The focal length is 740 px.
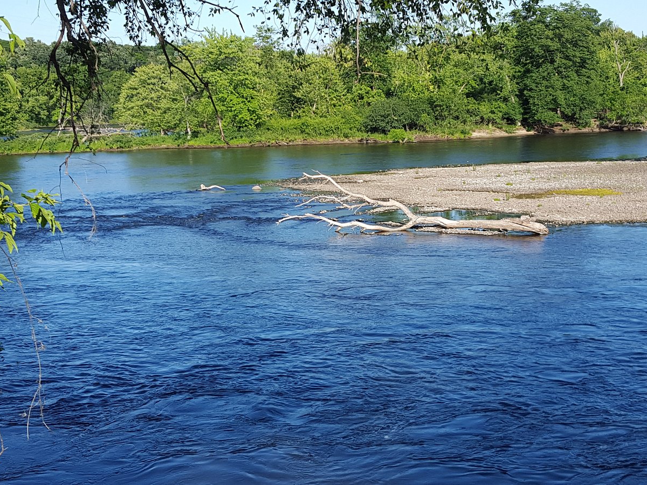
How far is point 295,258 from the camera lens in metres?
27.1

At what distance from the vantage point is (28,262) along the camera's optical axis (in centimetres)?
2833

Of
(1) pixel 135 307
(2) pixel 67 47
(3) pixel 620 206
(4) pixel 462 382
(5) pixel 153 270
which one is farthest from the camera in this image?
(3) pixel 620 206

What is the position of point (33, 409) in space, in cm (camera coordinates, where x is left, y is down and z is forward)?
(533, 308, 1402)

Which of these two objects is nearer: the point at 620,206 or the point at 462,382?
the point at 462,382

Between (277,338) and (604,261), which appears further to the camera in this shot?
(604,261)

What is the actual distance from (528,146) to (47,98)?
73.3 metres

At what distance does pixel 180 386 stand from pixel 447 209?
24.3 meters

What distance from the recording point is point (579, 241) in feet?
90.9

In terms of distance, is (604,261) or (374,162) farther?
(374,162)

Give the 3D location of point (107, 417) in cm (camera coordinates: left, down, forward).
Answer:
(383, 311, 1342)

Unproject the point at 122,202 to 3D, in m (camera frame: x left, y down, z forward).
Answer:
(12.14, -2.40, 45.84)

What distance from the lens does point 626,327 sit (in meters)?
17.0

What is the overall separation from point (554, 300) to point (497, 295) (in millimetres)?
1567

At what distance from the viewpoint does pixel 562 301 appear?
19.5 m

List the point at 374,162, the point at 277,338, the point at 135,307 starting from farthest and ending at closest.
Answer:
1. the point at 374,162
2. the point at 135,307
3. the point at 277,338

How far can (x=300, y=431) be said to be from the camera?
12.5 m

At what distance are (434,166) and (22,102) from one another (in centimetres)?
5477

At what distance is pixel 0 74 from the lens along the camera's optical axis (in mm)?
5698

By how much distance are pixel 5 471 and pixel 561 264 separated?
1785 cm

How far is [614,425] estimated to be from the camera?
12.0 meters

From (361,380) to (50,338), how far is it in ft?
27.1

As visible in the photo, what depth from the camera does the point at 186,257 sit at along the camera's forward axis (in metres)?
28.3
